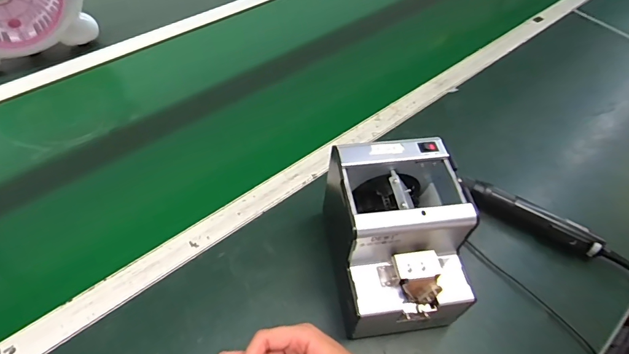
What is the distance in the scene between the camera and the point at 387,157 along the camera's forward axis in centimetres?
42.5

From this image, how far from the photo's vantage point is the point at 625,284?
506 millimetres

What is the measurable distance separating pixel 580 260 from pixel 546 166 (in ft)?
0.590

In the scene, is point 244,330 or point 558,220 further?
point 558,220

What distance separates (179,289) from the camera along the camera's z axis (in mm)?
470

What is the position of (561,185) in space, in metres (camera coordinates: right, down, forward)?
(0.376, 0.014, 0.602)

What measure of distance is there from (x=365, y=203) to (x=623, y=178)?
431 millimetres

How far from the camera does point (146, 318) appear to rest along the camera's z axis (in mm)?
450

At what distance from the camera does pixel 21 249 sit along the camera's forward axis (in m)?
0.913

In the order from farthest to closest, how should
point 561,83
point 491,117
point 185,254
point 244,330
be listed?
1. point 561,83
2. point 491,117
3. point 185,254
4. point 244,330

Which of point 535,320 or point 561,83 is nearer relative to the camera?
point 535,320

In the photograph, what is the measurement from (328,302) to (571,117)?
22.37 inches

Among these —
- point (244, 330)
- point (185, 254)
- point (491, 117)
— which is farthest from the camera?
point (491, 117)

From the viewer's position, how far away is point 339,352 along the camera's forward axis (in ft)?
1.178

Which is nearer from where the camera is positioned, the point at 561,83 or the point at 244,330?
the point at 244,330

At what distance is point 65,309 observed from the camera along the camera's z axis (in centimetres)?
45.6

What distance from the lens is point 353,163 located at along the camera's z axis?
419 millimetres

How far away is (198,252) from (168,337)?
0.105 meters

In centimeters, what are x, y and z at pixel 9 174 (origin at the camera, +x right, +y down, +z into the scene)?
(-67.2, -0.6, 87.2)

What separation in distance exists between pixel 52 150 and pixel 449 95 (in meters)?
0.892

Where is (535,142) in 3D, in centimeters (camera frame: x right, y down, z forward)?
(36.8, -5.8, 65.7)

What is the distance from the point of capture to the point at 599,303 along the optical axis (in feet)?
1.603

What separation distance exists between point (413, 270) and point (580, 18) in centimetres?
83.1
